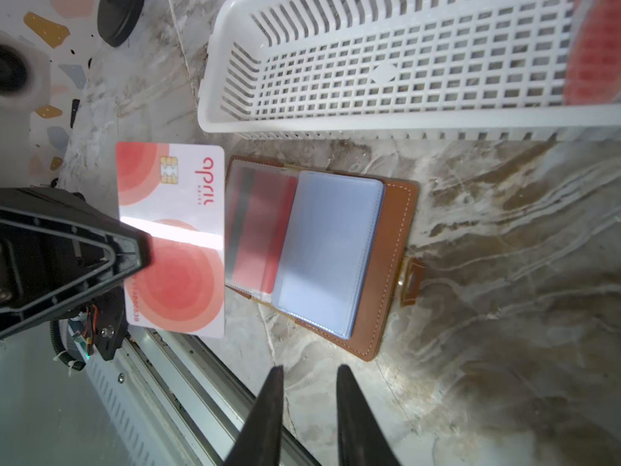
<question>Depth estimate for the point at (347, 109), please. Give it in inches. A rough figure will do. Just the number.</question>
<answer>7</answer>
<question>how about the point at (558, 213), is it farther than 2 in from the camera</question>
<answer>yes</answer>
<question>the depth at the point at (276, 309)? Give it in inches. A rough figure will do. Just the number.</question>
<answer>8</answer>
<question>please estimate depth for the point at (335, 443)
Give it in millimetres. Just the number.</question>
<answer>167</answer>
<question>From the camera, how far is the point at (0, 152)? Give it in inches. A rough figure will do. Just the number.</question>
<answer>18</answer>
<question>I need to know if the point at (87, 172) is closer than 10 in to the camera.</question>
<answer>no</answer>
